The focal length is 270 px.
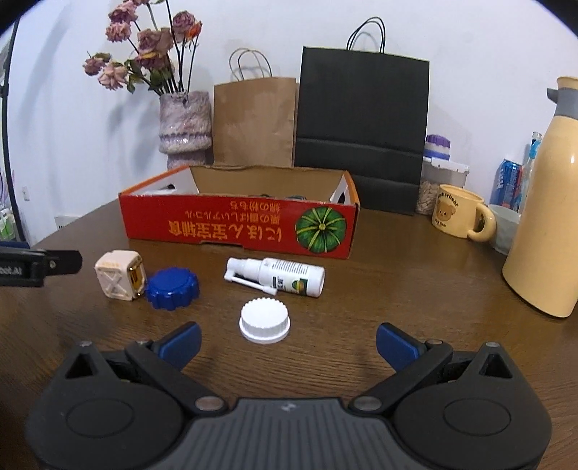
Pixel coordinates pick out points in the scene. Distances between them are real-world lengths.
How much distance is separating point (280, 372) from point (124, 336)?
13.7 centimetres

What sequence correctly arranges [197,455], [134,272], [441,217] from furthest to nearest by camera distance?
[441,217] → [134,272] → [197,455]

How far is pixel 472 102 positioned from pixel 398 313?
0.582 meters

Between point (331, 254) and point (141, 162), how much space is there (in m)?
0.718

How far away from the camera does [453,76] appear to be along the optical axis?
1.415 ft

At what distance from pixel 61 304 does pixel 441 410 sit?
0.332 m

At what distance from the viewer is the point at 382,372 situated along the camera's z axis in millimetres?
180

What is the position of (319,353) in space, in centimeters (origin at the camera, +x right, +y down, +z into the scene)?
(2.2, 7.0, 19.6)

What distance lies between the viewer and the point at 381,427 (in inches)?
1.84

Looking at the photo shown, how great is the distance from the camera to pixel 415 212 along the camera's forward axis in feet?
1.704

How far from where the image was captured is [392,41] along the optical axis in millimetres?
428

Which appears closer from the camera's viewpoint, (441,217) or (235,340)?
(235,340)

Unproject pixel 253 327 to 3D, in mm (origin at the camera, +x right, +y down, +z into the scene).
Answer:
(-28, 50, 200)

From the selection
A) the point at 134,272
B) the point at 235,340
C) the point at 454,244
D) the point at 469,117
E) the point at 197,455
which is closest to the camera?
the point at 197,455

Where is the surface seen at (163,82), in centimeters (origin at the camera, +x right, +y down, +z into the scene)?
(-30.0, -42.3, 47.9)

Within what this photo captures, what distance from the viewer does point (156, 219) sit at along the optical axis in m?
0.332

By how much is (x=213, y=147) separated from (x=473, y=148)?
25.35 inches

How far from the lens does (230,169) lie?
0.512m

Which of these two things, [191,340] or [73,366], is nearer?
[73,366]

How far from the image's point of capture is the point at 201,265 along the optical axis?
30.2 centimetres

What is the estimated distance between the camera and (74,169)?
781 millimetres

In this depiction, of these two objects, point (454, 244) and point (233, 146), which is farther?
point (233, 146)

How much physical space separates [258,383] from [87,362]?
12.4cm
